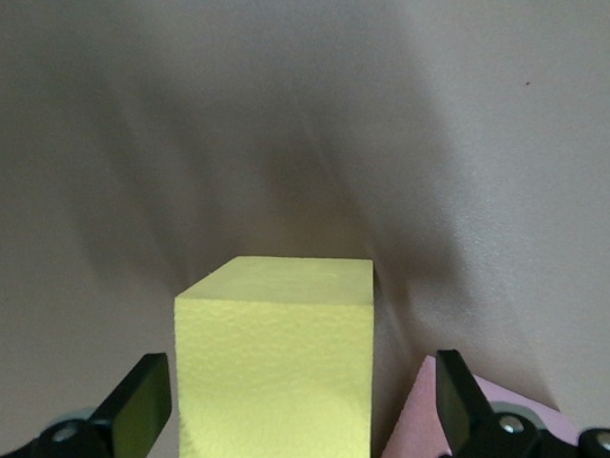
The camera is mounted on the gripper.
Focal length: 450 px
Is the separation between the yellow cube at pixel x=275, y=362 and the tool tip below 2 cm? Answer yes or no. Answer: No
